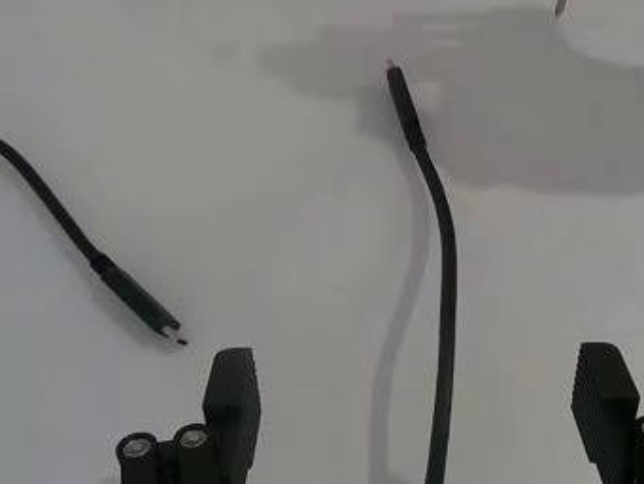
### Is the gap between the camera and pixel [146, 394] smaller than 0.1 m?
Nope.

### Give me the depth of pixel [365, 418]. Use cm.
22.2 cm.

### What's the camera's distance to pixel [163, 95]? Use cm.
29.7 cm.

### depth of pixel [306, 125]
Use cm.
28.8 cm.

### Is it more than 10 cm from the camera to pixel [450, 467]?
Yep.

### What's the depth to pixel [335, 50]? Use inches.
12.3 in.

